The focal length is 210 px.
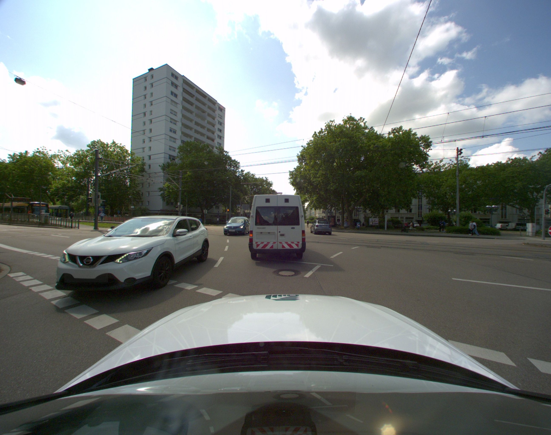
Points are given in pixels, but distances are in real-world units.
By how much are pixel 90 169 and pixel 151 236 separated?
66978mm

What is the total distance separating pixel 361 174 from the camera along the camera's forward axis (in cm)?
2949

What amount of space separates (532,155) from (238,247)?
6741cm

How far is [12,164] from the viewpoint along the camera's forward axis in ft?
165

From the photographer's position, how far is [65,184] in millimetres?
50047

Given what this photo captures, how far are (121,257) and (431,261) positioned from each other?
363 inches

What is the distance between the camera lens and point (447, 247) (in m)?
11.2

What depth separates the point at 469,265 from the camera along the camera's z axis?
6.79 meters

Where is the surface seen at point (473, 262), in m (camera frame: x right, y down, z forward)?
(6.87, 1.61, 7.28)

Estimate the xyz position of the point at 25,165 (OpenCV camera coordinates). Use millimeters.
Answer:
(-64363, -12839, 52309)

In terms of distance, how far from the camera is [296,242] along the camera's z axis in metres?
6.94

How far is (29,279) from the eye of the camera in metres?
4.90

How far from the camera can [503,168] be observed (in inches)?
1877

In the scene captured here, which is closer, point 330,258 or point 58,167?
point 330,258

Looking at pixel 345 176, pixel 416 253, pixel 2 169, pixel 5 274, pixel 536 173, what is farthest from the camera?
pixel 2 169

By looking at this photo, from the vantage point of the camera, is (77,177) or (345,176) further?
(77,177)

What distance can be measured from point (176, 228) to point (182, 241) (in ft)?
3.71

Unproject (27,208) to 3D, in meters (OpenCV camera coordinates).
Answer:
(-41.38, -1.35, 33.92)

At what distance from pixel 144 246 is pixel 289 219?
243 inches

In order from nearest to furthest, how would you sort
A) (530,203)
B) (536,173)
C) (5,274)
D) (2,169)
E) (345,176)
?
(5,274)
(345,176)
(536,173)
(530,203)
(2,169)

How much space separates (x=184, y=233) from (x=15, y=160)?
78.6 metres

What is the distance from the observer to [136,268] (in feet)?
13.4

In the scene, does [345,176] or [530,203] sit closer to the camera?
[345,176]
